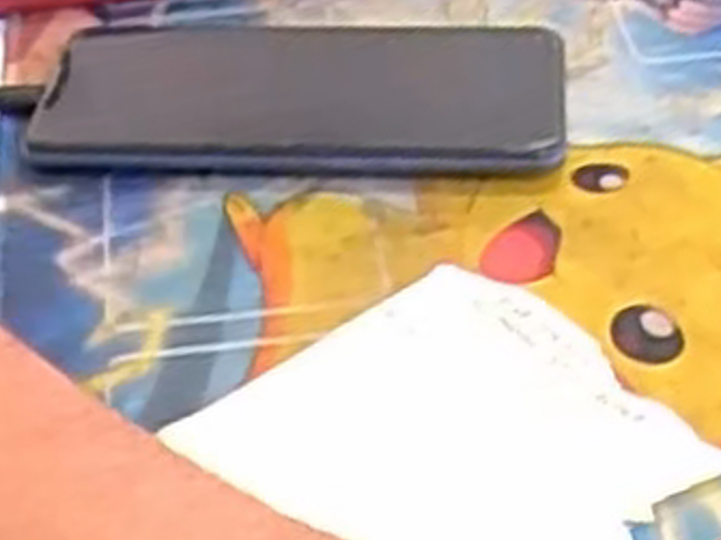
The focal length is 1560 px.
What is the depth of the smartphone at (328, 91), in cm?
48.5
